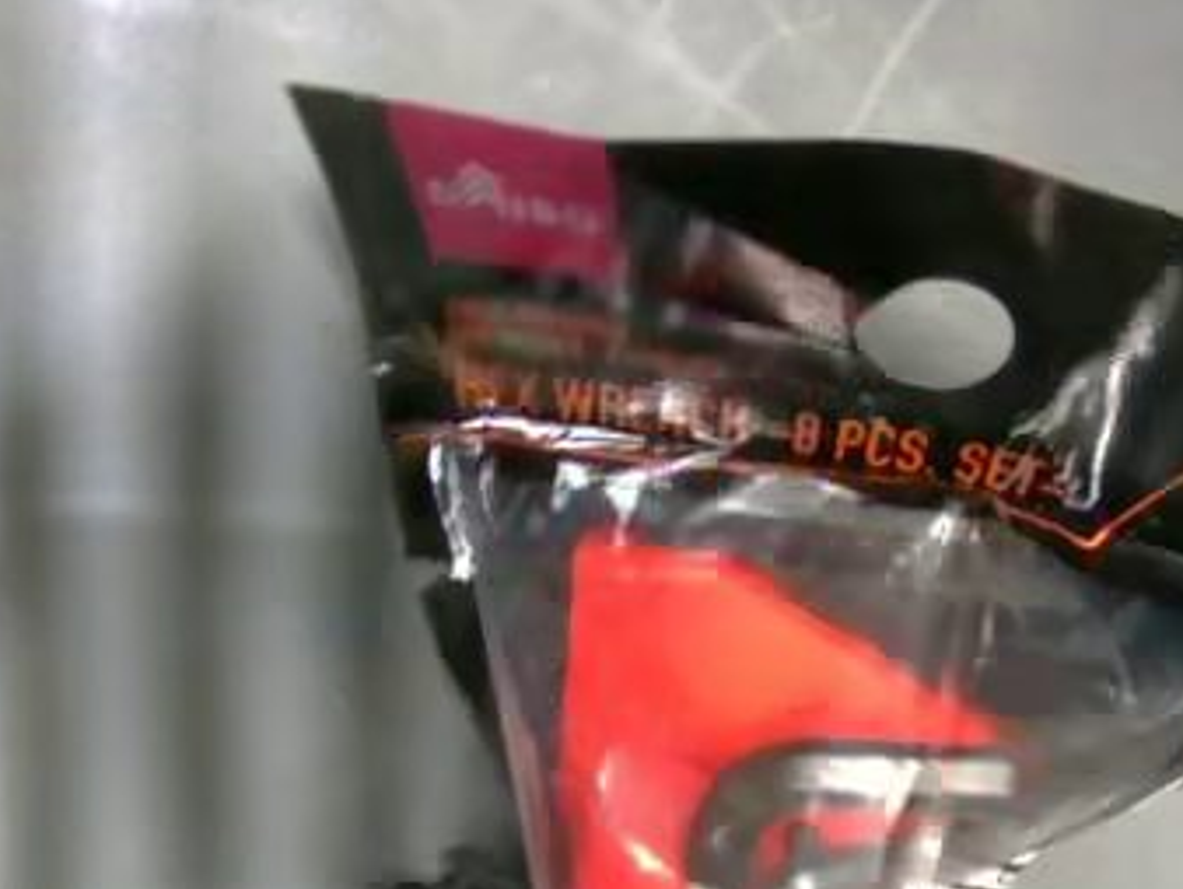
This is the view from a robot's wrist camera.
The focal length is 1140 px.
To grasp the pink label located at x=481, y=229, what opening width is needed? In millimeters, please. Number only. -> 10
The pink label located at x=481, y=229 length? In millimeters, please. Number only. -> 15
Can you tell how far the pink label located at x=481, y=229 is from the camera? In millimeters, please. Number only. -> 83
